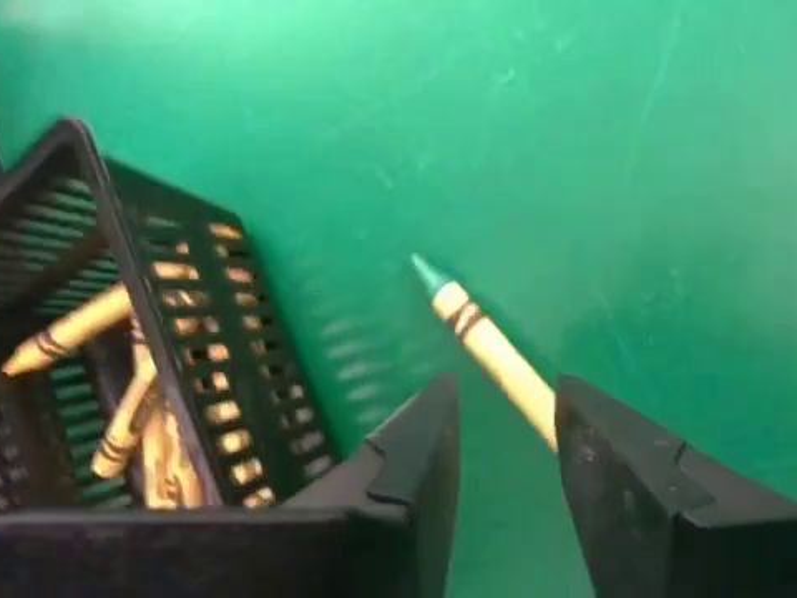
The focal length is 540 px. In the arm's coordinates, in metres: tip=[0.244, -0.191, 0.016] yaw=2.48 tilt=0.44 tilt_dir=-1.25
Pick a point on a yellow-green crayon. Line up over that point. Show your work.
Yellow-green crayon: pixel (479, 333)
Going straight down, the gripper lands at: (532, 376)
Gap right in the picture ≈ -0.014 m
Gap up in the picture ≈ 0.010 m
Picture right, in the arm's axes = (cos(yaw), sin(yaw)) = (cos(2.48), sin(2.48)) = (-0.789, 0.614)
Picture up, in the arm's axes = (-sin(yaw), cos(yaw)) = (-0.614, -0.789)
Move = gap right × picture right + gap up × picture up = -0.014 × (-0.789, 0.614) + 0.010 × (-0.614, -0.789) = (0.005, -0.016) m
Target = tip + move = (0.244, -0.191) + (0.005, -0.016) = (0.249, -0.207) m
Length of the move = √(0.005² + (-0.016)²) = 0.017 m
Lined up to begin with (within 0.02 m)? 0.017 < 0.02, so yes
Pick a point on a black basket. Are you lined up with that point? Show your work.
Black basket: pixel (68, 233)
Going straight down, the gripper lands at: (532, 376)
Gap right in the picture ≈ -0.121 m
Gap up in the picture ≈ 0.035 m
Picture right, in the arm's axes = (cos(yaw), sin(yaw)) = (cos(2.48), sin(2.48)) = (-0.789, 0.614)
Picture up, in the arm's axes = (-sin(yaw), cos(yaw)) = (-0.614, -0.789)
Move = gap right × picture right + gap up × picture up = -0.121 × (-0.789, 0.614) + 0.035 × (-0.614, -0.789) = (0.074, -0.102) m
Target = tip + move = (0.244, -0.191) + (0.074, -0.102) = (0.318, -0.293) m
Length of the move = √(0.074² + (-0.102)²) = 0.126 m
Lined up (within 0.02 m)? 0.126 ≥ 0.02, so no
